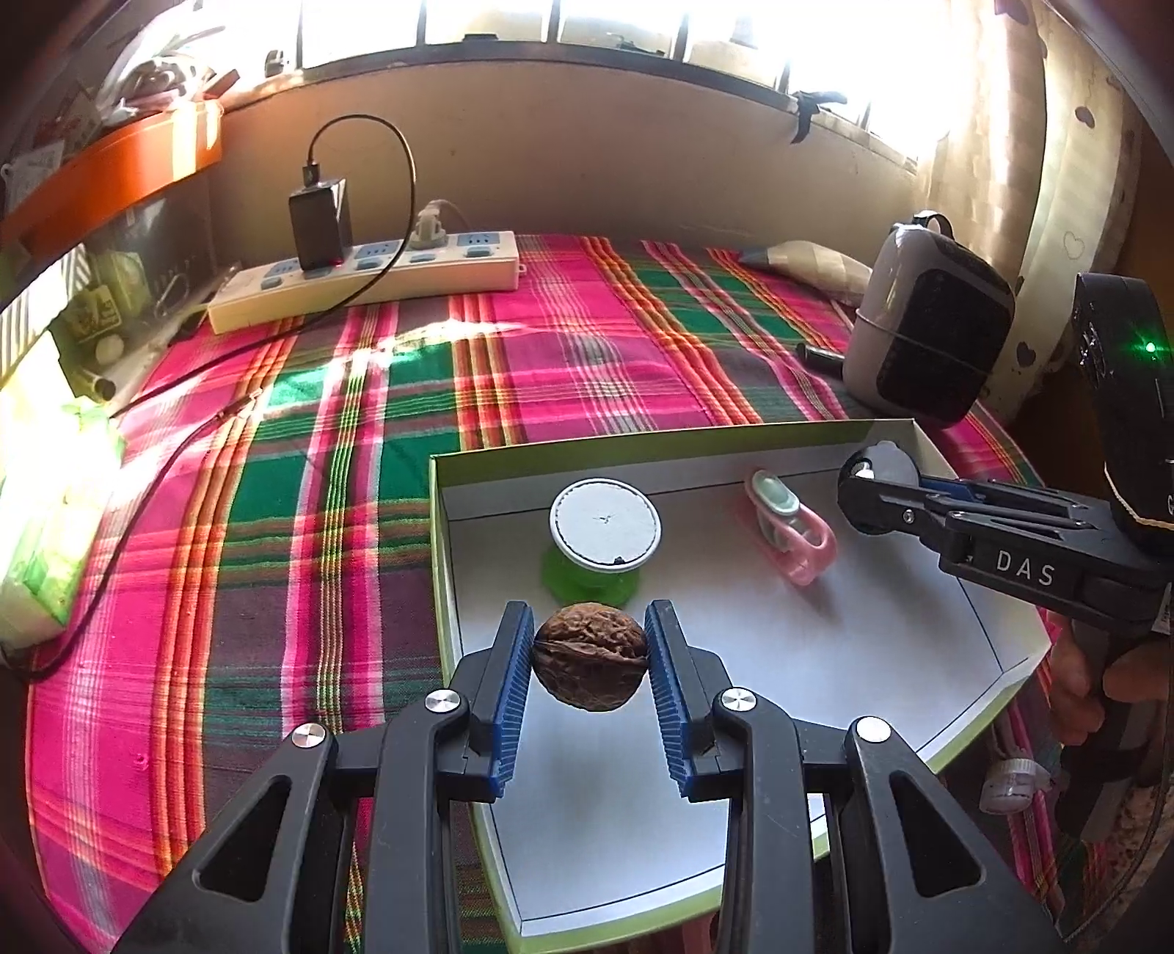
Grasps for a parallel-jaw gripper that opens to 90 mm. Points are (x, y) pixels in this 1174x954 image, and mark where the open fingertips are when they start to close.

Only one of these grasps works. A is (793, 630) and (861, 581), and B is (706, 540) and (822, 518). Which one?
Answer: B

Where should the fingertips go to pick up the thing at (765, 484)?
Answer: [[749, 597], [806, 501]]

